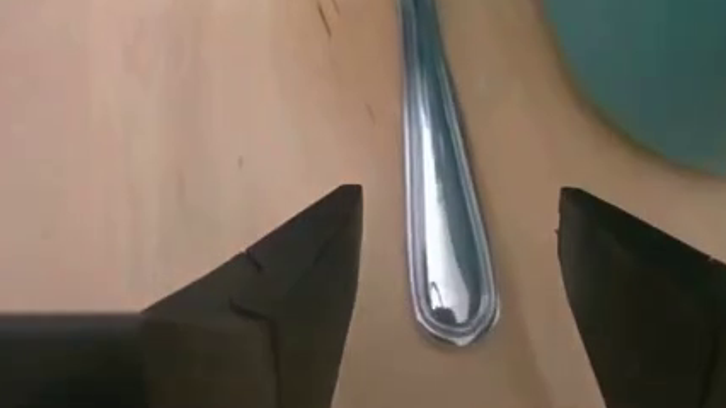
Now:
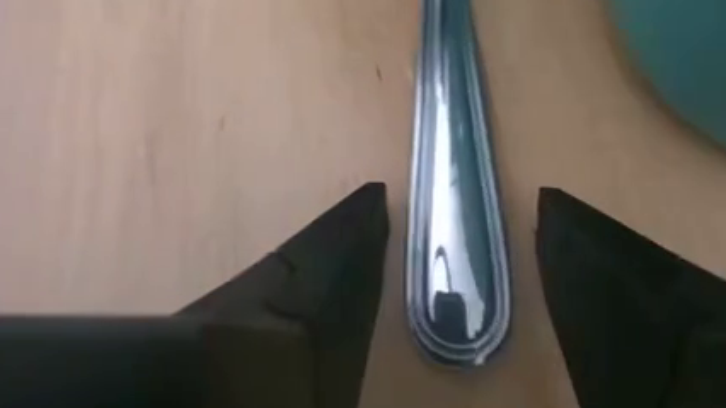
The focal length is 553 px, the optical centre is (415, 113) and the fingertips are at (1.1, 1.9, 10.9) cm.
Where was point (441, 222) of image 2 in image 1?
[433, 231]
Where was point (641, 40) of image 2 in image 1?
[591, 65]
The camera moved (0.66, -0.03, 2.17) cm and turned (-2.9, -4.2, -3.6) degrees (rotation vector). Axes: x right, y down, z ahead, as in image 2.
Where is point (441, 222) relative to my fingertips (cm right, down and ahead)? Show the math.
In image 1: (433, 231)
Lens distortion: small
Corrected for the turn = (433, 231) rotated by (2.9, 4.2, 3.6) degrees = (467, 205)
Disparity in x = 467 - 441 = 26 px
Pixels from centre = 467 - 415 = 52 px
Depth = (focal length · move right - pixels from centre · move ahead) / disparity = (553 · 0.66 - 52 · 2.17) / 26 = (364.98 - 112.84) / 26 = 252.14 / 26 = 9.7 cm
Right of the camera = (x - centre x) · depth / focal length = (441 - 415) · 9.7 / 553 = 0.5 cm
Down from the camera = (y - centre y) · depth / focal length = (222 - 113) · 9.7 / 553 = 1.9 cm
Offset = (right, down, depth) - fingertips = (0.5, 1.9, 9.7) - (1.1, 1.9, 10.9) = (-0.6, 0.0, -1.2) cm
Between the fingers? yes
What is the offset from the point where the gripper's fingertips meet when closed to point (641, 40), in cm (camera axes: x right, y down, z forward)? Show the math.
In image 1: (591, 65)
Lens distortion: small
Corrected for the turn = (591, 65) rotated by (2.9, 4.2, 3.6) degrees = (642, 48)
Disparity in y = 48 - 40 = 8 px, too small to triangulate
Depth ≈ 11.9 cm
Right of the camera = (x - centre x) · depth / focal length = (641 - 415) · 11.9 / 553 = 4.9 cm
Down from the camera = (y - centre y) · depth / focal length = (40 - 113) · 11.9 / 553 = -1.6 cm
Offset = (right, down, depth) - fingertips = (4.9, -1.6, 11.9) - (1.1, 1.9, 10.9) = (3.8, -3.5, 1.0) cm
Between the fingers? no
